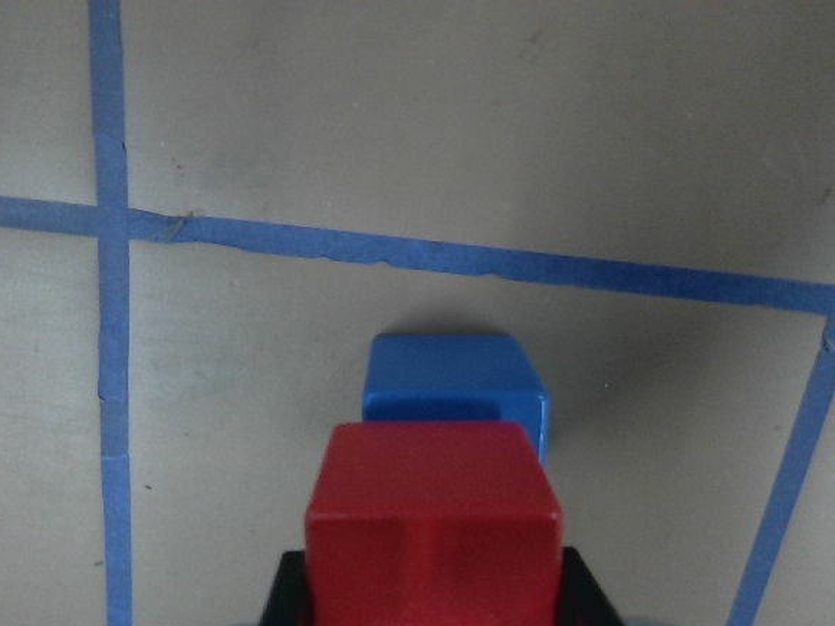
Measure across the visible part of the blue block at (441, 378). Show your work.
Actual span ≈ 5.4 cm
Endpoints: (368, 361), (550, 405)
Span in the image = √((550 − 368)² + (405 − 361)²) = 187 px
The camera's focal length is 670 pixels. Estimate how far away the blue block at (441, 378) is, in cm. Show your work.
Depth = focal length × actual span ÷ span in the image = 670 × 5.4 ÷ 187 = 19.3 cm
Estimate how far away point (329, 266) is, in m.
0.213
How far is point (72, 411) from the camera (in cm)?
23.2
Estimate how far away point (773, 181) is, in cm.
20.1
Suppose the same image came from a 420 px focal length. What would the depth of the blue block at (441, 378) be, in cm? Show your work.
Depth = focal length × actual span ÷ span in the image = 420 × 5.4 ÷ 187 = 12.1 cm
